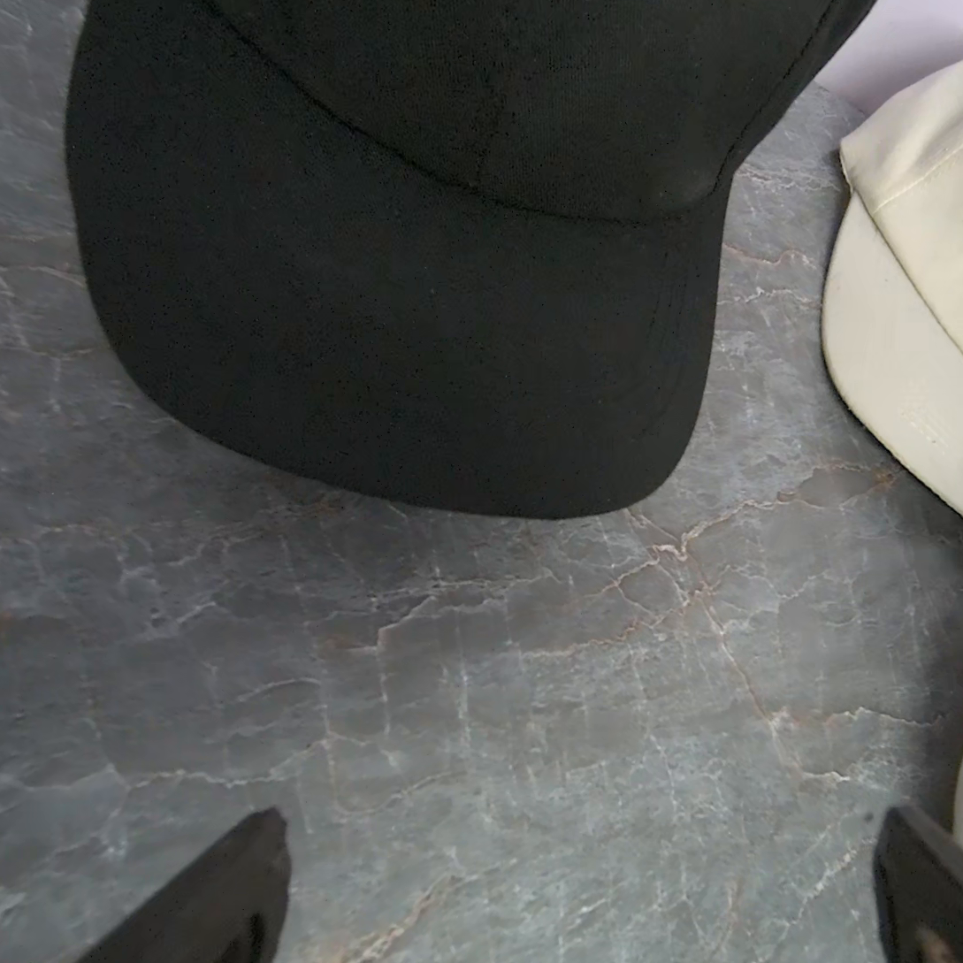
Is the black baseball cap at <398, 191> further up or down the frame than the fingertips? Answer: In the frame, the black baseball cap at <398, 191> appears further up.
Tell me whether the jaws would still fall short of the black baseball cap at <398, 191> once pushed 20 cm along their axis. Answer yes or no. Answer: no
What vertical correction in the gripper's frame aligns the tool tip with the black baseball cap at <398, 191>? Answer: It's 8.6 cm up.
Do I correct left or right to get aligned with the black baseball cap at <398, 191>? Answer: Left, I think.
